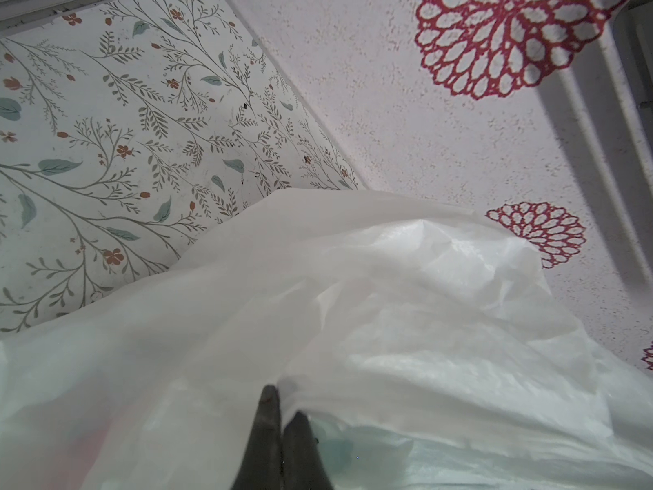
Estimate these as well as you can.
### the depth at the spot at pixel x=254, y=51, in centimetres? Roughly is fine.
43 centimetres

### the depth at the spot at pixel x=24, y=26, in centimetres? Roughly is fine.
21 centimetres

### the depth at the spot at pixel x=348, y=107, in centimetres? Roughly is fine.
51 centimetres

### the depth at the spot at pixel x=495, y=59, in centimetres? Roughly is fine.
41 centimetres

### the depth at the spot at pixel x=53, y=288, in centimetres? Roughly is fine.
19 centimetres

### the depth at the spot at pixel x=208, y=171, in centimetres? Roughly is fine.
32 centimetres

